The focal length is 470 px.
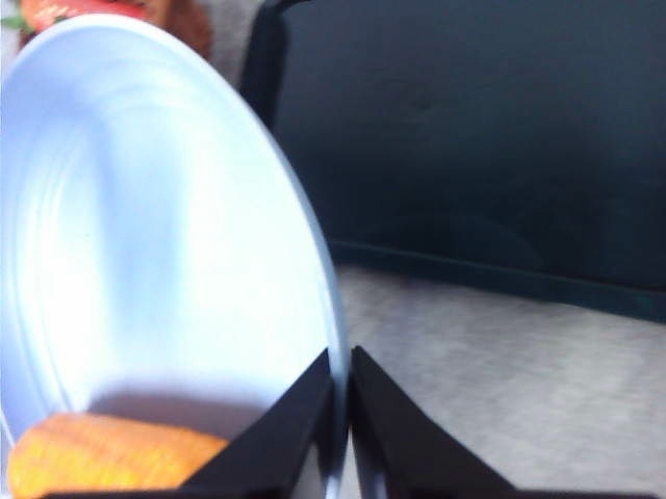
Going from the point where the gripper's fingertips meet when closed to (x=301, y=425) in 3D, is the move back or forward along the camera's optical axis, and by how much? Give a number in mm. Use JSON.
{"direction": "back", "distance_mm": 42}

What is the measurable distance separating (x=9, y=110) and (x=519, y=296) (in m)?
0.211

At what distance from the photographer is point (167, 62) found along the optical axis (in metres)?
0.140

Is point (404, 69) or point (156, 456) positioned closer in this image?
point (156, 456)

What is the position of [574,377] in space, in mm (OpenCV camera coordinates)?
(90, 50, 182)

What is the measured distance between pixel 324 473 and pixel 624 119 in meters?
0.171

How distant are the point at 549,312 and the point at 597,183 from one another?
0.054m

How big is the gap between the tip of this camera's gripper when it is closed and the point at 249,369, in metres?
0.037

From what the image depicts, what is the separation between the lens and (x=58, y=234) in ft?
0.676

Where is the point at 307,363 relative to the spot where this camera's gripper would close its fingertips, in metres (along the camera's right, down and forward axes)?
(-0.010, 0.002, 0.004)

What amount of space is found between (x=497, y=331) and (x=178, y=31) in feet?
0.845

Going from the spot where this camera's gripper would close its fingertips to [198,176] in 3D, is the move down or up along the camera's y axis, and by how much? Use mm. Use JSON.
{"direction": "up", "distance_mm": 53}

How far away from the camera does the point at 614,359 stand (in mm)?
175

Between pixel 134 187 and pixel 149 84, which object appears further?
pixel 134 187

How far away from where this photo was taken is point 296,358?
131mm

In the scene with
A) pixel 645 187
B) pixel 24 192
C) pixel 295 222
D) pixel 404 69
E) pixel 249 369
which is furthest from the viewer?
pixel 404 69

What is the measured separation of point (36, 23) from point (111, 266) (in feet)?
0.895

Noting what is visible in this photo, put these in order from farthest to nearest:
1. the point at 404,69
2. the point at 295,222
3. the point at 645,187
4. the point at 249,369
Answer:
the point at 404,69
the point at 645,187
the point at 249,369
the point at 295,222

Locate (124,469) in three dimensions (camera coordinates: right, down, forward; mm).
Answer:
(-72, 74, 157)

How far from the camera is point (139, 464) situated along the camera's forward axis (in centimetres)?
15.5

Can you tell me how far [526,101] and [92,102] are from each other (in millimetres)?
173

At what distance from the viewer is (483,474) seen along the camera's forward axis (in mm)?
67

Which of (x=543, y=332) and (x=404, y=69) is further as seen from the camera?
(x=404, y=69)

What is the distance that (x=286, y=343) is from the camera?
0.441 feet

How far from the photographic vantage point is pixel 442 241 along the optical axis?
217 mm

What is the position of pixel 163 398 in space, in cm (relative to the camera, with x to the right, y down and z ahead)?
(-6.4, 5.5, 17.1)

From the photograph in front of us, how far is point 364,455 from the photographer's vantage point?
0.307 feet
